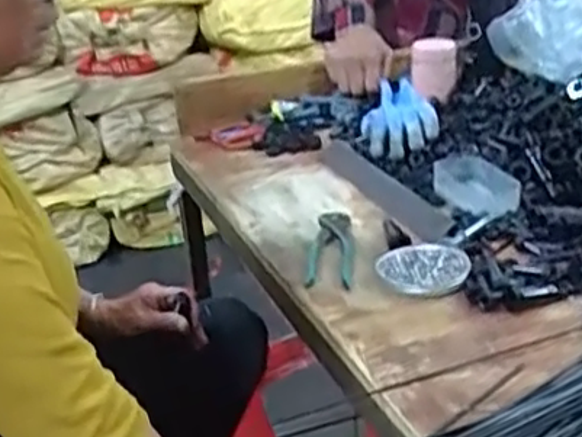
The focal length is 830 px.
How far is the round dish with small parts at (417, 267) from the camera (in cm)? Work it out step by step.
Edge pixels: (374, 268), (471, 268)
Physical size parallel to the image plane ~ 9.8 cm
Size in pixels = 471 - 374 = 97 px
Depth = focal length * physical size / size in pixels = 830 * 9.8 / 97 = 83.9 cm
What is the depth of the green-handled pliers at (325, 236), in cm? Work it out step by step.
Edge pixels: (348, 215), (343, 288)
Physical size parallel to the image plane ~ 8.0 cm
Size in pixels = sqrt((348 - 343)**2 + (288 - 215)**2) = 73 px
Depth = focal length * physical size / size in pixels = 830 * 8.0 / 73 = 91.0 cm
